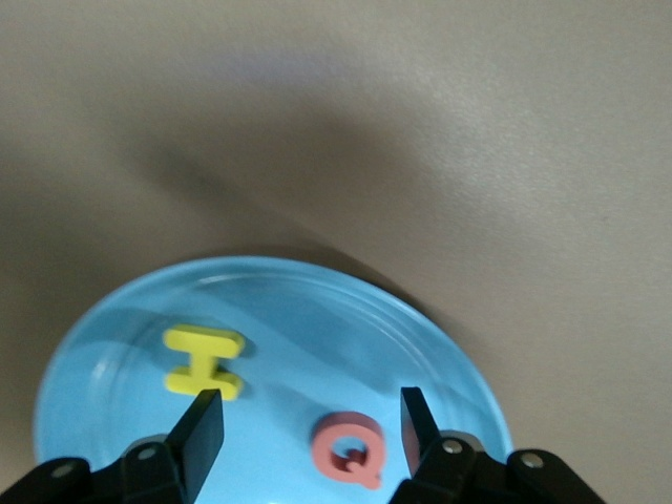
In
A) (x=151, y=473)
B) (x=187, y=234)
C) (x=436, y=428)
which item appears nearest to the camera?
(x=151, y=473)

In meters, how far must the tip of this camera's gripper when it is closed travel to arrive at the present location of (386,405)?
0.035

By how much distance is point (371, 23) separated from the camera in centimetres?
13.9

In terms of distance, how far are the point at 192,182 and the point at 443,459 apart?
0.130m

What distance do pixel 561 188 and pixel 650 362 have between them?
3.31 inches

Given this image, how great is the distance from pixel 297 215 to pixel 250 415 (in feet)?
0.310

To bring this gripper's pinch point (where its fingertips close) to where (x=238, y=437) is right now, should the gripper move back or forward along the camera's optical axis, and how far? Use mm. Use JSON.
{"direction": "forward", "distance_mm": 23}

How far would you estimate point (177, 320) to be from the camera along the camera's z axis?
0.560 ft

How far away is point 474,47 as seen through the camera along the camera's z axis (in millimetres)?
139

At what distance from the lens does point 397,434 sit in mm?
180

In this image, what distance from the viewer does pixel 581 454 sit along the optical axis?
17.9 centimetres

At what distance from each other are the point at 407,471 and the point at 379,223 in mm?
117

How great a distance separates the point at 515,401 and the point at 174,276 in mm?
149

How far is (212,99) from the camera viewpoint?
15.0cm

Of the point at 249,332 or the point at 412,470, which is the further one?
the point at 249,332

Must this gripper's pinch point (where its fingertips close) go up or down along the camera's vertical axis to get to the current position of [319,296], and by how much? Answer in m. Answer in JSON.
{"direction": "up", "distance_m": 0.043}

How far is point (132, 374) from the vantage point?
7.03 inches

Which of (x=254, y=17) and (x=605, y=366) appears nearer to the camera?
(x=254, y=17)

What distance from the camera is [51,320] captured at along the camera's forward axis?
0.598 ft

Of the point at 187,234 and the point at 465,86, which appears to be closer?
the point at 465,86

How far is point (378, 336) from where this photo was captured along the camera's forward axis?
0.167m

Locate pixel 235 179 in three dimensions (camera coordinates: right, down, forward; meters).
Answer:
(-0.040, -0.029, 0.158)

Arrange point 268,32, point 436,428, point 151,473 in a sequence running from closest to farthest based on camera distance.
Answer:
point 151,473 < point 436,428 < point 268,32

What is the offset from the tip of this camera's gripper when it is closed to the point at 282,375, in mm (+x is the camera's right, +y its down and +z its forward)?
(-13, -7, 13)

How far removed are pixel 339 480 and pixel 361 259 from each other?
100 mm

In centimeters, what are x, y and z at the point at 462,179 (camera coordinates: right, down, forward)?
(4.6, -2.8, 15.1)

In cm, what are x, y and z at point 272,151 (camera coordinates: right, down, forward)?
(-2.5, -3.9, 15.4)
